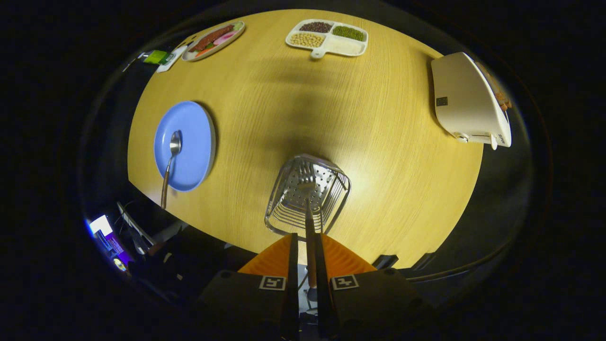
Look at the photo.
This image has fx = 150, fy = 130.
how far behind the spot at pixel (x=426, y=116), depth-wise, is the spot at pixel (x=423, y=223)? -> 5.4 centimetres
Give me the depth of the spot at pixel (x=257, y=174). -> 26.2 centimetres
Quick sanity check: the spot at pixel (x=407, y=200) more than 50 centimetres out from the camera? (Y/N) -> N
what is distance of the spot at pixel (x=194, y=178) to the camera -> 26.7 centimetres
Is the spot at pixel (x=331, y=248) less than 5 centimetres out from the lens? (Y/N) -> N
